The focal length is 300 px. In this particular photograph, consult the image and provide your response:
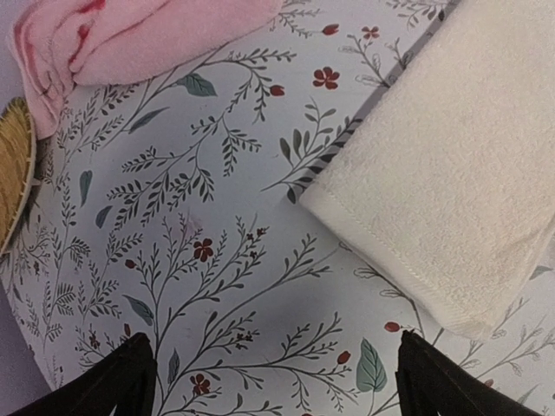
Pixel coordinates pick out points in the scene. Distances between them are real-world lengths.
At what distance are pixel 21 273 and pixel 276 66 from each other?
34.1 centimetres

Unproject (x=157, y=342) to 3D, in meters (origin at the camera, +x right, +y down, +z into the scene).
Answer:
(-0.081, 0.096, 0.177)

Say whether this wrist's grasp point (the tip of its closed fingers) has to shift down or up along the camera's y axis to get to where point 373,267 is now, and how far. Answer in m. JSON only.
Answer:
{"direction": "up", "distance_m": 0.020}

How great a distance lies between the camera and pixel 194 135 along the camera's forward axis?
188mm

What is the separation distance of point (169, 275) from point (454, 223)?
0.172 m

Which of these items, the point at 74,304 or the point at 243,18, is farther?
the point at 74,304

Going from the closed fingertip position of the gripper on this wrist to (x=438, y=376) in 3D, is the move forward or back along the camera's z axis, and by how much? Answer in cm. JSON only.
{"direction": "back", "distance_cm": 3.0}

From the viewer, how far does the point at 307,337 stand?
0.150m

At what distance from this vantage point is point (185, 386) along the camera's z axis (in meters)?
0.167

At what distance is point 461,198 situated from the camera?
0.134 metres

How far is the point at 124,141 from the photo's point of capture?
209 millimetres

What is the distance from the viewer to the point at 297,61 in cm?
17.4

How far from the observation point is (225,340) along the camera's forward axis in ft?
0.536

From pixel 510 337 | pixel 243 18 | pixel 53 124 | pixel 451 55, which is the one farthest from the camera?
pixel 53 124

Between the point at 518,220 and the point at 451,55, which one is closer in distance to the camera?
the point at 518,220

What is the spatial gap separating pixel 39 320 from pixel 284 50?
0.340m

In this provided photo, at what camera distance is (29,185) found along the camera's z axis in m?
0.216

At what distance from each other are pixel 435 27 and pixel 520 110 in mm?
75

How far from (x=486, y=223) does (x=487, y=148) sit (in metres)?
0.041

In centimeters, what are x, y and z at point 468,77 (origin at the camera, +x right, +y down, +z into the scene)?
(11.5, -7.5, 13.9)

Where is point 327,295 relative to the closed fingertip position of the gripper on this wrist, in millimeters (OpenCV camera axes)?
(28, -3, 56)

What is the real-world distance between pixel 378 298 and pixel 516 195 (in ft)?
0.316

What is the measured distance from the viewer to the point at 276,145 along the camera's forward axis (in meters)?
0.170

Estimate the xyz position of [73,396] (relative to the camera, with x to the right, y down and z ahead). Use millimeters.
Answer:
(-50, 48, 51)

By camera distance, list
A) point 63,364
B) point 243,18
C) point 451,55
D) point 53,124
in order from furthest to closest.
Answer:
point 53,124 → point 63,364 → point 243,18 → point 451,55

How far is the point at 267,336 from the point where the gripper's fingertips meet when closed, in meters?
0.067

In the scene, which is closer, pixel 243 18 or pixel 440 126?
pixel 440 126
